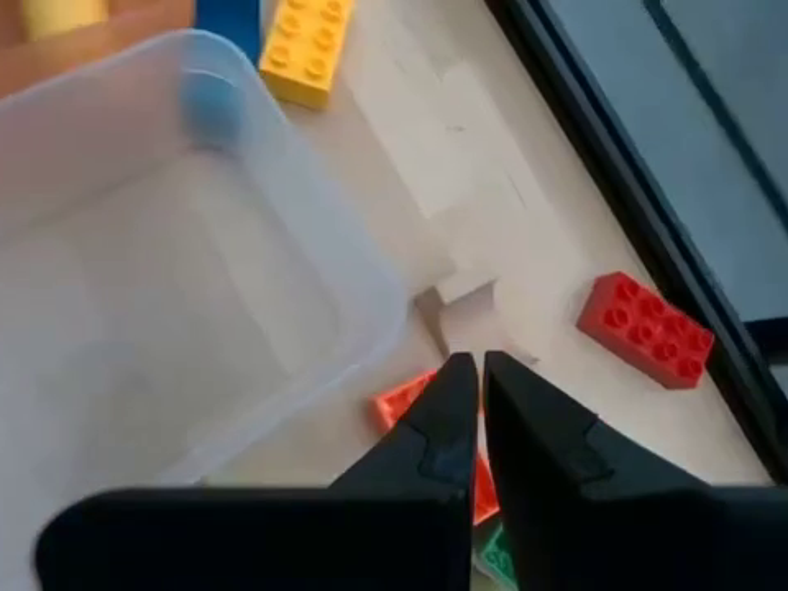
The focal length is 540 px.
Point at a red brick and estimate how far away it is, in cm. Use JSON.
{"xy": [645, 334], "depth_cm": 26.4}
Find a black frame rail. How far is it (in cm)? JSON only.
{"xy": [639, 181], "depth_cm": 28.5}
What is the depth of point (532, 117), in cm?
29.3
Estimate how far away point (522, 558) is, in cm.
8.2
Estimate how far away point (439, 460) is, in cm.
6.4
